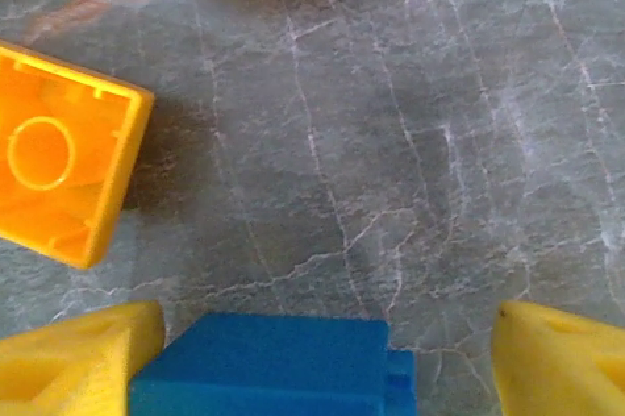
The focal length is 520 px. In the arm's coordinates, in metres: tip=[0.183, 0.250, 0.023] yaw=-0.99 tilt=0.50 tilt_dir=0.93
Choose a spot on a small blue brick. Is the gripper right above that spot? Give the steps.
Small blue brick: pixel (248, 383)
Going straight down, the gripper lands at: (329, 326)
Gap right in the picture ≈ -0.009 m
Gap up in the picture ≈ -0.003 m
Picture right, in the arm's axes = (cos(yaw), sin(yaw)) = (cos(-0.99), sin(-0.99)) = (0.549, -0.836)
Picture up, in the arm's axes = (-sin(yaw), cos(yaw)) = (0.836, 0.549)
Move = gap right × picture right + gap up × picture up = -0.009 × (0.549, -0.836) + (-0.003) × (0.836, 0.549) = (-0.007, 0.006) m
Goal = tip + move = (0.183, 0.250) + (-0.007, 0.006) = (0.176, 0.256) m
Length of the move = √((-0.007)² + 0.006²) = 0.009 m
Lined up (within 0.02 m)? 0.009 < 0.02, so yes
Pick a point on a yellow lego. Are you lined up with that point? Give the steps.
Yellow lego: pixel (20, 140)
Going straight down, the gripper lands at: (329, 326)
Gap right in the picture ≈ -0.055 m
Gap up in the picture ≈ 0.033 m
Picture right, in the arm's axes = (cos(yaw), sin(yaw)) = (cos(-0.99), sin(-0.99)) = (0.549, -0.836)
Picture up, in the arm's axes = (-sin(yaw), cos(yaw)) = (0.836, 0.549)
Move = gap right × picture right + gap up × picture up = -0.055 × (0.549, -0.836) + 0.033 × (0.836, 0.549) = (-0.003, 0.064) m
Goal = tip + move = (0.183, 0.250) + (-0.003, 0.064) = (0.180, 0.314) m
Length of the move = √((-0.003)² + 0.064²) = 0.064 m
Lined up (within 0.02 m)? 0.064 ≥ 0.02, so no
